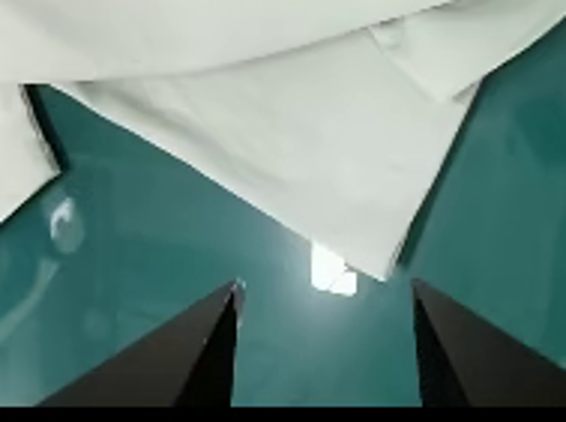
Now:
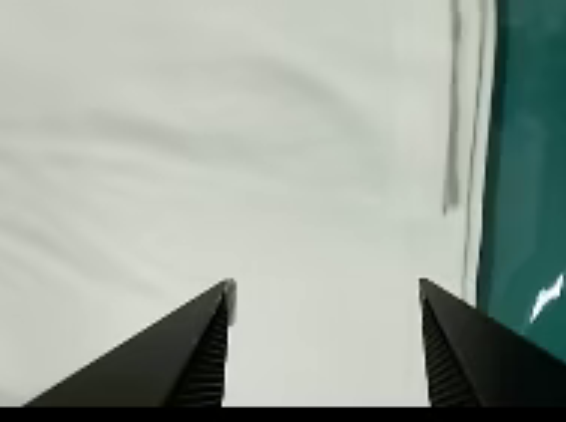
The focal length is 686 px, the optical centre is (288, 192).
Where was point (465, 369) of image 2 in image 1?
on the gripper
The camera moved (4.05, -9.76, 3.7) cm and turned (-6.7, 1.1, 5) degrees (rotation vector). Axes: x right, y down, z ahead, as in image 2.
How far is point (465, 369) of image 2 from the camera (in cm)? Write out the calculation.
Same point in image 1: it moves with the camera, so can't triangulate
Depth by eye: about 12.8 cm
